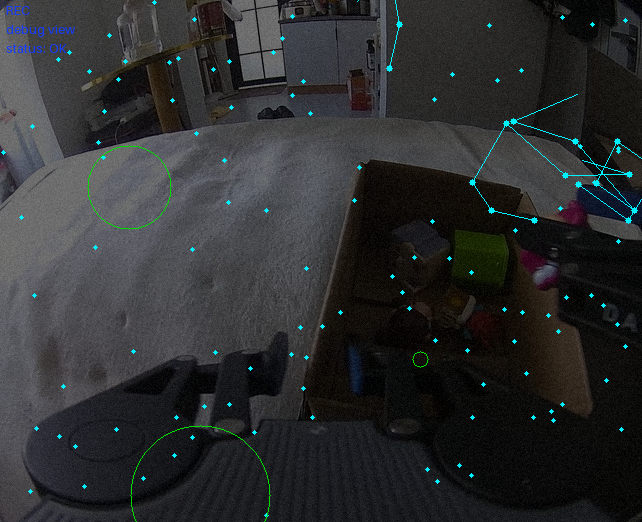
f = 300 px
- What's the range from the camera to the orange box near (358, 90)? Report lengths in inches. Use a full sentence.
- The camera sees the orange box near (358, 90) at a depth of 69.7in.
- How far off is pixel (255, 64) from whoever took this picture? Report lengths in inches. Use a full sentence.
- Looking through the camera, pixel (255, 64) is about 98.6in away.
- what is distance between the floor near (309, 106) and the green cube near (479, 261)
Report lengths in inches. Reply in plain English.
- Straight-line distance, the floor near (309, 106) to the green cube near (479, 261): 86.2in.
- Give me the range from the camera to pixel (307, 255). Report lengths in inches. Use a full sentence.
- Judging by eye, pixel (307, 255) is 11.5in from the camera.
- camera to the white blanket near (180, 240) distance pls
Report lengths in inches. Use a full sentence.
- Judging by eye, the white blanket near (180, 240) is 12.8in from the camera.
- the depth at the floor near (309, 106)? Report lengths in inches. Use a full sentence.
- The distance from the camera to the floor near (309, 106) is 79.9in.
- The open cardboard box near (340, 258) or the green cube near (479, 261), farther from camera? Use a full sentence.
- In terms of distance to the camera, between the open cardboard box near (340, 258) and the green cube near (479, 261) the larger belongs to the green cube.
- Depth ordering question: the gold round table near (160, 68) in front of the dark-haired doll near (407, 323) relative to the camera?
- nope
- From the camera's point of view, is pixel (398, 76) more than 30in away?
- yep
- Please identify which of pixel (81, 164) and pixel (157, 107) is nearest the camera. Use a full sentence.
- Of the two, pixel (81, 164) and pixel (157, 107), the one nearest the camera is pixel (81, 164).
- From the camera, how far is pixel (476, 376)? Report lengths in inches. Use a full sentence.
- The z-distance from the camera to pixel (476, 376) is 3.1in.
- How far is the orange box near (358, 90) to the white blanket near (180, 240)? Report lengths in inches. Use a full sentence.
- The distance of the orange box near (358, 90) from the white blanket near (180, 240) is about 75.2in.
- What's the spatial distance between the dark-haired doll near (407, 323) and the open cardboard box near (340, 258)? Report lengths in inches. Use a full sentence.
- From the dark-haired doll near (407, 323) to the open cardboard box near (340, 258) it is 3.0in.
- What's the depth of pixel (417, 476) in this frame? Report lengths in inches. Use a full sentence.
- The distance from the camera to pixel (417, 476) is 1.7in.
